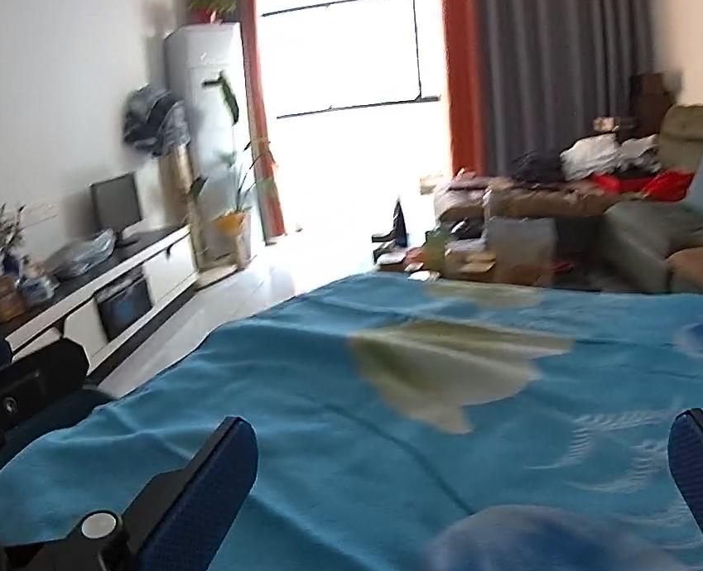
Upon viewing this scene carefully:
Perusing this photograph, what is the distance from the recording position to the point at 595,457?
217mm

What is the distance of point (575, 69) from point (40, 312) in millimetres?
3406

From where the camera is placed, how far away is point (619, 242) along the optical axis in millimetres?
1877

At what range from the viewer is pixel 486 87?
3.200 metres

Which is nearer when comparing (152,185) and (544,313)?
(544,313)

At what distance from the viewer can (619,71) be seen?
2.964m

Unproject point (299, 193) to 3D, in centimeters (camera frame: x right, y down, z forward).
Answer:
(-42.4, -71.8, 397.5)

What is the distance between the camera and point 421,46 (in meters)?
3.442

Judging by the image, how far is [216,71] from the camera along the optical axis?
311.2 cm

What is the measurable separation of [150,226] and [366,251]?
1372 mm

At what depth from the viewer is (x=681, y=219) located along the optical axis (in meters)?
1.645

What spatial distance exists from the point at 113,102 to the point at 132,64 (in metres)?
0.342

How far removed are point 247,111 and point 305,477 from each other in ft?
11.446

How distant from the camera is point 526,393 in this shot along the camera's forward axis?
0.918 ft

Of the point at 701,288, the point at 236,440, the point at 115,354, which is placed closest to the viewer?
the point at 236,440

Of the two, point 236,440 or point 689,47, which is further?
point 689,47

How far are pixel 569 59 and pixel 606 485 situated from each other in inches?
139.12

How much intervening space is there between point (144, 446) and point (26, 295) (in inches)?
72.91

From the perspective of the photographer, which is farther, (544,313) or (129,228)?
(129,228)

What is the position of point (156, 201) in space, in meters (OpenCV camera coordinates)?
(-1.261, -0.518, 3.064)

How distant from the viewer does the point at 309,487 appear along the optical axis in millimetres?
234

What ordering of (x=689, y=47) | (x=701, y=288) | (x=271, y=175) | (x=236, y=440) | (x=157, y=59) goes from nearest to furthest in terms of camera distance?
(x=236, y=440) < (x=701, y=288) < (x=689, y=47) < (x=157, y=59) < (x=271, y=175)

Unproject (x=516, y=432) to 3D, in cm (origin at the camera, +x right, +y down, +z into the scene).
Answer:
(8.4, 7.8, 25.0)
